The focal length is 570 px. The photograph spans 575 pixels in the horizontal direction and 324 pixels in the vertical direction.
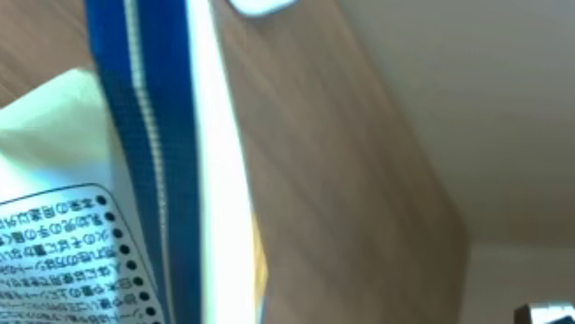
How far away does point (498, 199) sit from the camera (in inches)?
37.38

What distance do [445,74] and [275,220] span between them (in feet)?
1.089

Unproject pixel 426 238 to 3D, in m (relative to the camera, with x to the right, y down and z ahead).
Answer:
(0.207, 0.118, 0.886)

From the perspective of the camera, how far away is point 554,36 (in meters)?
0.659

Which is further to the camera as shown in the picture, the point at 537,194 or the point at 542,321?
the point at 537,194

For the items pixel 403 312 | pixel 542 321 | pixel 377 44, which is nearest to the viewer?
pixel 542 321

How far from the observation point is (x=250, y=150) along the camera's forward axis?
0.519 meters

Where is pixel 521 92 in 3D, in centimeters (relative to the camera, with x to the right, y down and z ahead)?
(28.1, -8.2, 74.1)

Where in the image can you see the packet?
[34, 280]

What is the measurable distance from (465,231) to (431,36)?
0.464 metres

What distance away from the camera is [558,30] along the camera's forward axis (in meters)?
0.654

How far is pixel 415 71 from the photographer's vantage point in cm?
75.7

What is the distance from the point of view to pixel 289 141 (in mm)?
576

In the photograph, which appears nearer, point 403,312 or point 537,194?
point 403,312

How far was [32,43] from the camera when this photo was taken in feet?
1.108

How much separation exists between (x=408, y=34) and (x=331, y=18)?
0.105m

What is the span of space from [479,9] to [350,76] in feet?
0.492

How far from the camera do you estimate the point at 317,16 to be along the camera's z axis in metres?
0.636
